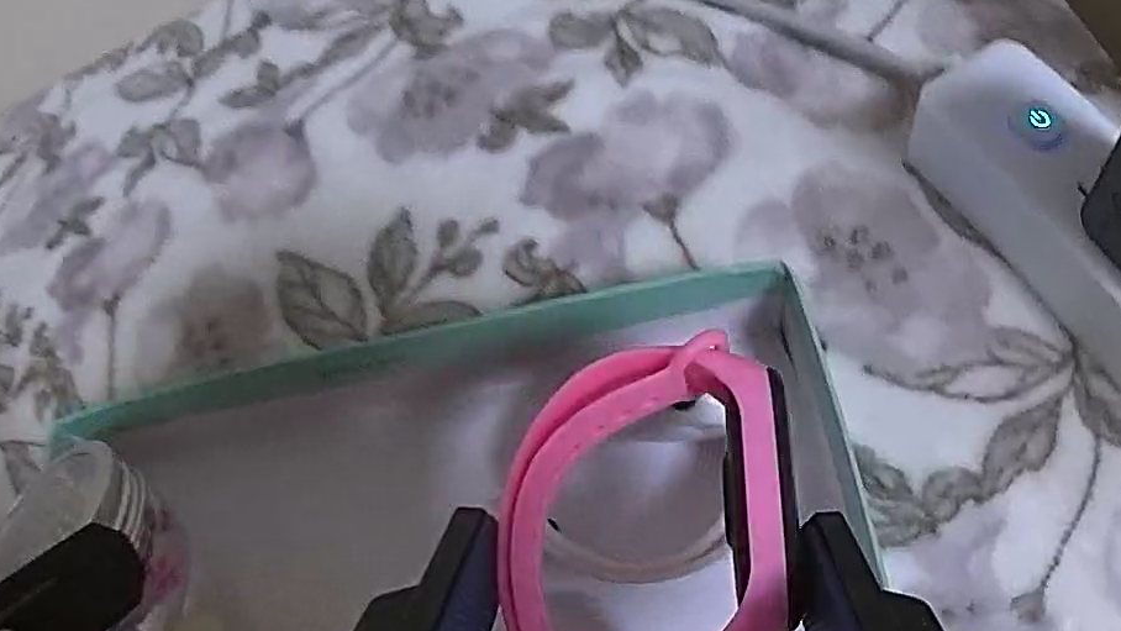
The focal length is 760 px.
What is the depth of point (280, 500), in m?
0.198
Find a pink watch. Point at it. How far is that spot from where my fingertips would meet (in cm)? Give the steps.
Where the fingertips would meet: at (646, 536), depth ≈ 12.9 cm
Pink watch: at (629, 384), depth ≈ 12.8 cm
Ahead = object depth - fingertip depth = 12.8 - 12.9 = -0.1 cm
Right of the fingertips ≈ -0.3 cm
Down from the fingertips ≈ -2.7 cm
Distance = √(ahead² + right² + down²) = √((-0.1)² + (-0.3)² + (-2.7)²) = 2.7 cm
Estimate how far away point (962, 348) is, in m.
0.198
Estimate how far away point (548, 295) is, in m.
0.222
